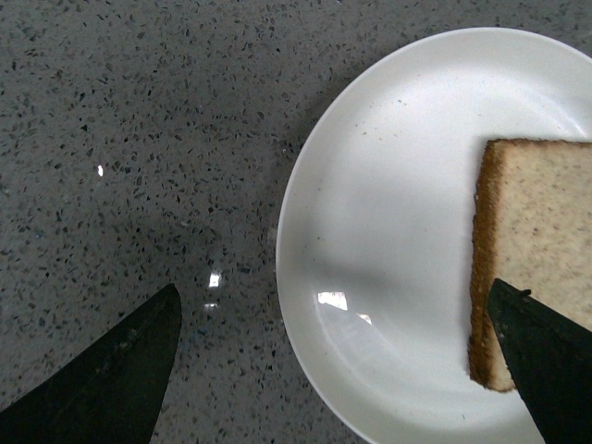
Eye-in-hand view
true distance the plate at (388,185) to the spot at pixel (240,163): 6.5 cm
depth at the plate at (388,185): 16.2 cm
depth of the spot at pixel (357,302): 15.9 cm
sensor-to-bread at (536,251) distance: 15.7 cm
3D dist the spot at pixel (93,154) to the bread at (536,251): 18.9 cm
viewer distance to the spot at pixel (240,163): 15.6 cm
